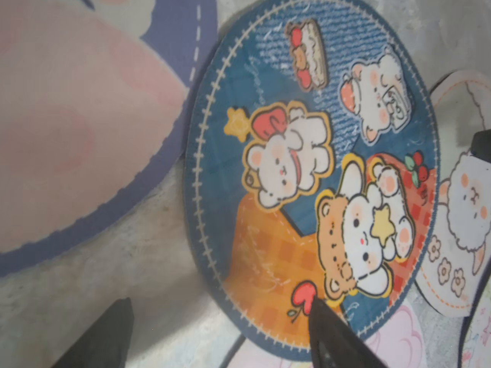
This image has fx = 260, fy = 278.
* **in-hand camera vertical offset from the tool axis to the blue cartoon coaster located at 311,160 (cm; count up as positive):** +3
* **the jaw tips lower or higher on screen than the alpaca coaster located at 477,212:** lower
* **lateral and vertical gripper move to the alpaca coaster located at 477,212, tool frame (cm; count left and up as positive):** -20, -4
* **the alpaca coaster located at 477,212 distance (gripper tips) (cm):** 23
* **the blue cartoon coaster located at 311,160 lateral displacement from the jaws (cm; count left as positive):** -4
